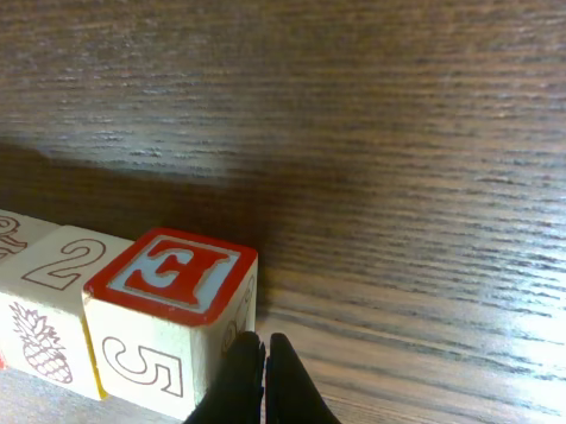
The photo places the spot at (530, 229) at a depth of 76 millimetres.
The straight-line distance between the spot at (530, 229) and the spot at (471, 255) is 12 millimetres.
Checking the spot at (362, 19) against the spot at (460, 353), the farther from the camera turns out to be the spot at (460, 353).
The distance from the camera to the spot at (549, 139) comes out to 68 millimetres.
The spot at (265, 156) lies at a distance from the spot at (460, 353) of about 65 millimetres.
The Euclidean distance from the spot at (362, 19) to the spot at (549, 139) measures 38 millimetres.
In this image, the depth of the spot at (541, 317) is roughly 83 millimetres.
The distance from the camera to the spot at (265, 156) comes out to 84 millimetres.
